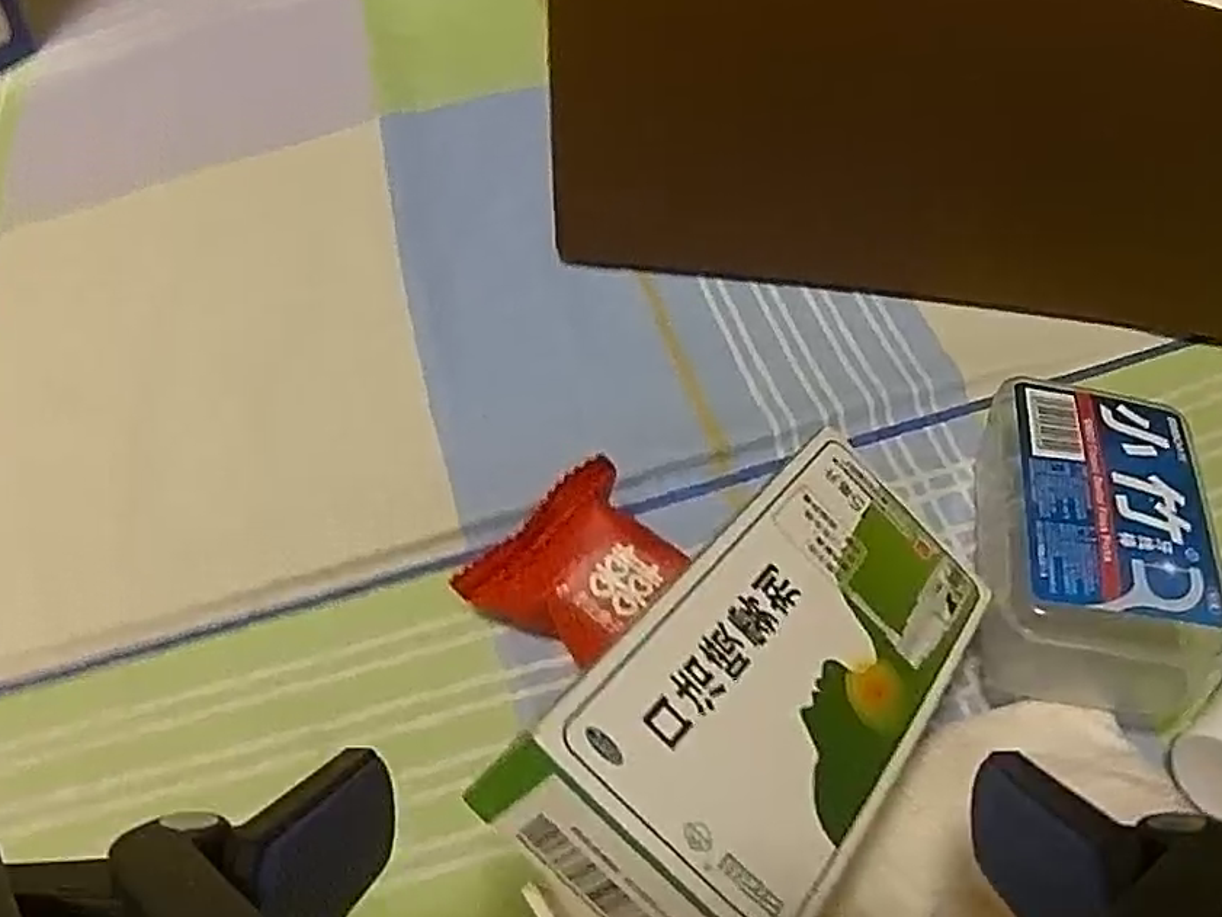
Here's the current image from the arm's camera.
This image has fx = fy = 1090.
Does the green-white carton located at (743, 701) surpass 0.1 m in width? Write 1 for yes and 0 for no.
0
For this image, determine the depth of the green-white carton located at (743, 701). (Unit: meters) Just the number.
0.176
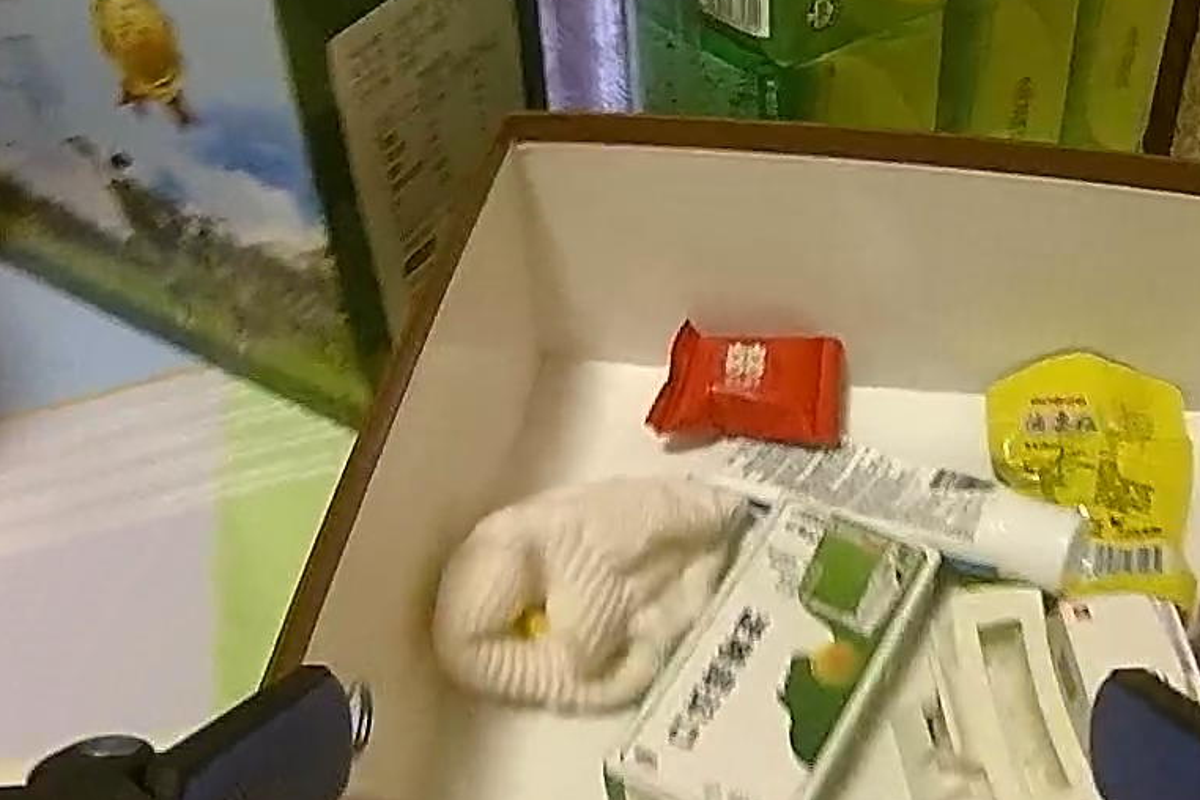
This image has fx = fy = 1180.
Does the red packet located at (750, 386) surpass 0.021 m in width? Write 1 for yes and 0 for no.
1
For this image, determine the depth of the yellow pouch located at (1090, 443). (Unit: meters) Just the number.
0.400
